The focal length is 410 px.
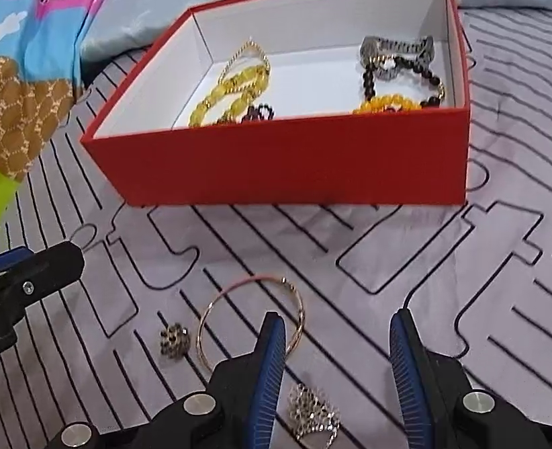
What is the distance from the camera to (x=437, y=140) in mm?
176

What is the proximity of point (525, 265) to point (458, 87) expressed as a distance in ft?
0.330

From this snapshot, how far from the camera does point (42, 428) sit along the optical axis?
20.7 centimetres

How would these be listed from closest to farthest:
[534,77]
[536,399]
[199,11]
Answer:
[536,399] → [534,77] → [199,11]

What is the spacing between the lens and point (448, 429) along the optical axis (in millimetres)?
69

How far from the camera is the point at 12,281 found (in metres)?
0.141

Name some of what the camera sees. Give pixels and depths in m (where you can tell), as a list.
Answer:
- gold bangle [295, 309]
- red box [295, 158]: 0.210 m
- silver filigree ring [311, 413]
- small flower stud [174, 339]: 0.213 m
- watch [392, 54]: 0.302 m

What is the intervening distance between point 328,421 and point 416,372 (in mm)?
98

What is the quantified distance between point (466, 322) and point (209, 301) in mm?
133

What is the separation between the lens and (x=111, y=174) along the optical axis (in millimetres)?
264

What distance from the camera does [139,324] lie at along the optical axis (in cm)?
23.0

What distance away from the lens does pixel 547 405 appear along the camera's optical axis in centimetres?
13.7

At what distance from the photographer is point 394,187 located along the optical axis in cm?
21.0

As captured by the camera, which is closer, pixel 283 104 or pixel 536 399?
pixel 536 399

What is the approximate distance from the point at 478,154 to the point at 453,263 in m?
0.077

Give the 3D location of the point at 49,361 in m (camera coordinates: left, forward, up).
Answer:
(0.152, 0.234, -0.088)

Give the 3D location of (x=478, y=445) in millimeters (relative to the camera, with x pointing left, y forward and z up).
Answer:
(-36, 63, -42)

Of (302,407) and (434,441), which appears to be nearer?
(434,441)
